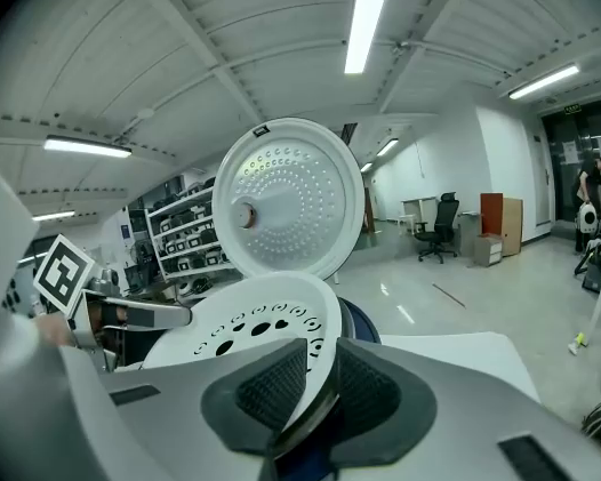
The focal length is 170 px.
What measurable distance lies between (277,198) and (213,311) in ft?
0.62

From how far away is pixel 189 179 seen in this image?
4070 mm

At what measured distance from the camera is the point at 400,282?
1953 millimetres

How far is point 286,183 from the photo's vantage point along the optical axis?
261 millimetres

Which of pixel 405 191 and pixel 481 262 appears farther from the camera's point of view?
pixel 405 191

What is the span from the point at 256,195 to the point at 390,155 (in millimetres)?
5385

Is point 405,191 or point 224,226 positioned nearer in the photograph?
point 224,226

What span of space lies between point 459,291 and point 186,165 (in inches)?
187.59

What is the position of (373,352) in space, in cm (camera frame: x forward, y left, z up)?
(7.3, -3.6, -5.8)

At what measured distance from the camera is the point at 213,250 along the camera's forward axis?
287.8 centimetres

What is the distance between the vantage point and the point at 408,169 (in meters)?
3.69

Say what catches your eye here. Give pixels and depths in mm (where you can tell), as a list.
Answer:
- office chair (441, 227): 2204 mm
- bare ribbed ceiling (247, 45)

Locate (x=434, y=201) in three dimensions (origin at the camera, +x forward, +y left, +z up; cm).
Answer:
(272.0, -255.6, 80.0)

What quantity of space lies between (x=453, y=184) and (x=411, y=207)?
107.8 cm

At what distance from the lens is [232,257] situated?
307 mm

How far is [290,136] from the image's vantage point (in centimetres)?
24.1

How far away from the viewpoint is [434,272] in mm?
1905

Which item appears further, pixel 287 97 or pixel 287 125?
pixel 287 97
